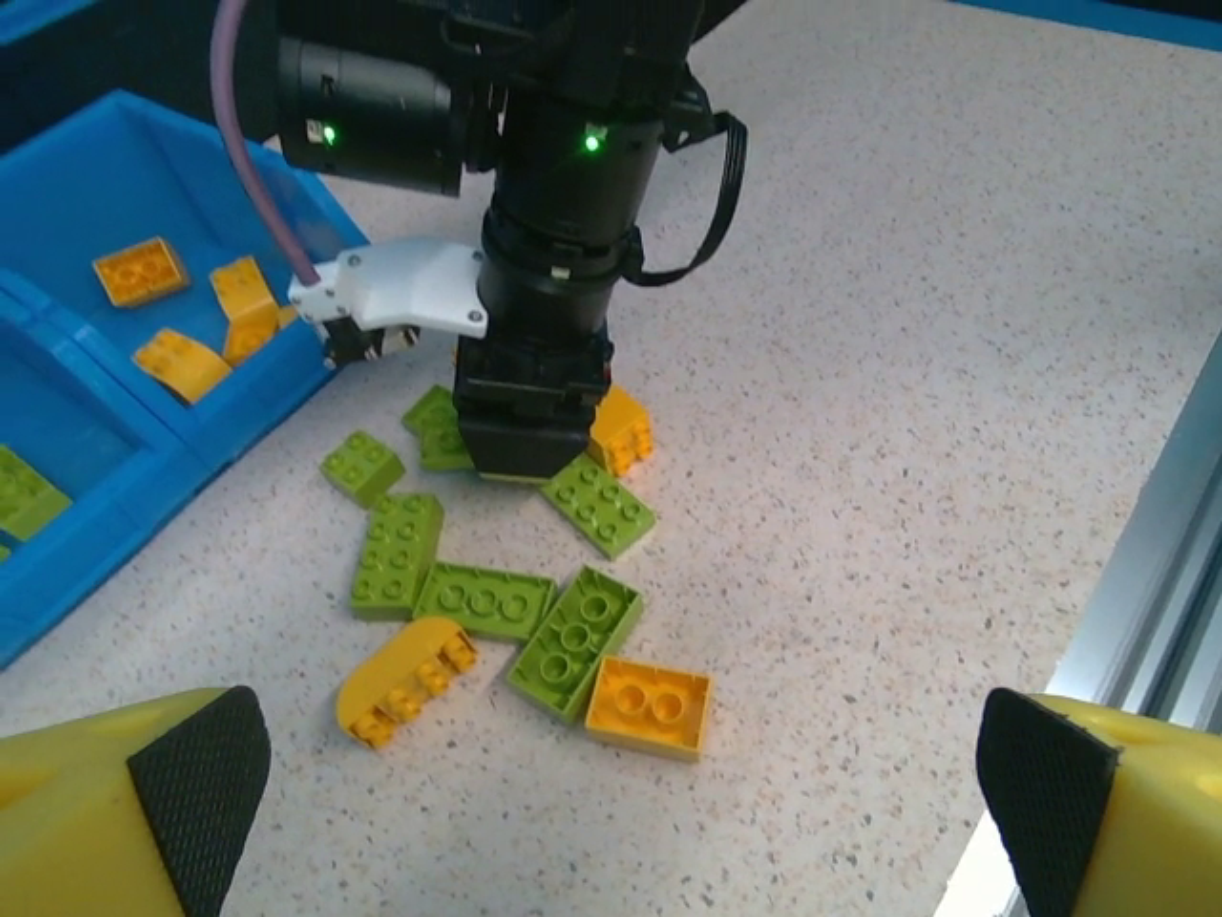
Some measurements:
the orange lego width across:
33 millimeters
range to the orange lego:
311 millimeters
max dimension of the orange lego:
48 millimeters
